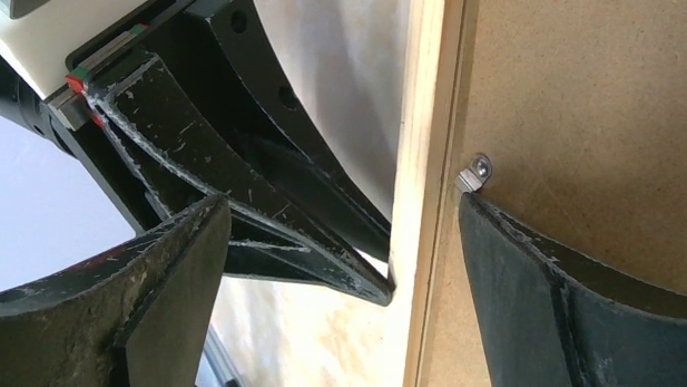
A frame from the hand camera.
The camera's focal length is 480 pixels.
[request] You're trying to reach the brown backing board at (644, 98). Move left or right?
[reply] right
